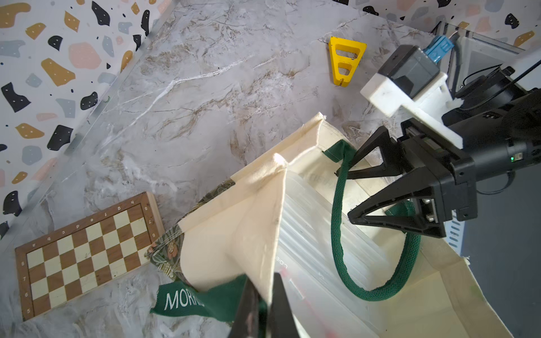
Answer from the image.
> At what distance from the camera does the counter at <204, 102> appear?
Along the camera's viewing axis, the counter at <204, 102> is 45.6 centimeters out.
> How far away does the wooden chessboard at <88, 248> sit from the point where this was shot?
The camera sees the wooden chessboard at <88, 248> at a depth of 33.9 centimeters.
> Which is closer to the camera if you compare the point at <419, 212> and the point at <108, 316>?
Of the two, the point at <419, 212> and the point at <108, 316>, the one nearest the camera is the point at <419, 212>.
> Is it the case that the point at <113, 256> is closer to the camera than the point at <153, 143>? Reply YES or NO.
YES
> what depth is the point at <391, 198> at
The camera sees the point at <391, 198> at a depth of 18.5 centimeters.
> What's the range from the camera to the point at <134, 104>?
Looking through the camera, the point at <134, 104> is about 44.9 centimeters away.
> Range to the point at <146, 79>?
The point at <146, 79> is at a depth of 46.9 centimeters.
